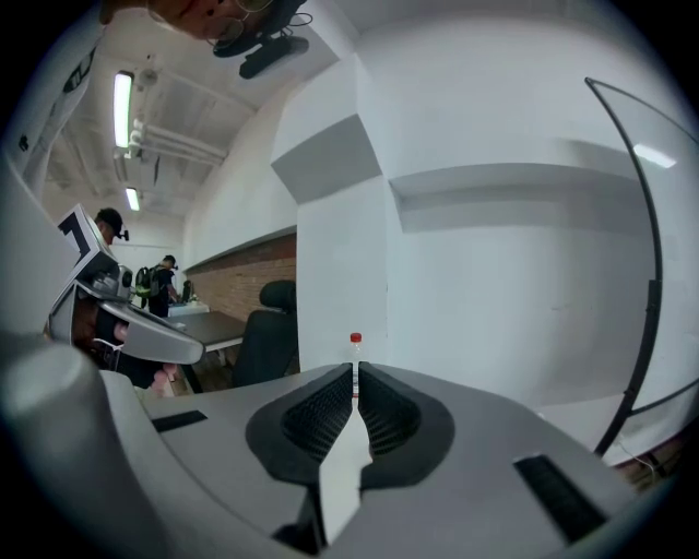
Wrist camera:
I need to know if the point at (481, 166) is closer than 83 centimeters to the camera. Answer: yes
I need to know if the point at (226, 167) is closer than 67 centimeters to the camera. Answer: no
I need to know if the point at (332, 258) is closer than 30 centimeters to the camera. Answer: no
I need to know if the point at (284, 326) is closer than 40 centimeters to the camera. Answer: no
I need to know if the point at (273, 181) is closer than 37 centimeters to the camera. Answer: no
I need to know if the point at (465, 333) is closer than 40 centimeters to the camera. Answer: no
